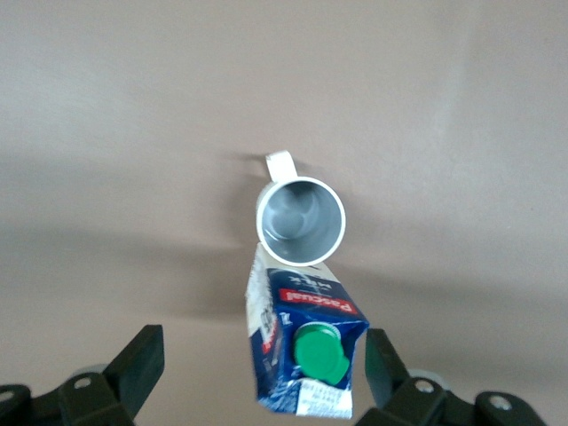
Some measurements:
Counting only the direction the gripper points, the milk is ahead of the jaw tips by 4.6 cm.
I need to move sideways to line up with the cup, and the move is 2.6 cm to the right.
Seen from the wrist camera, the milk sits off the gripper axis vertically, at 2.5 cm down.
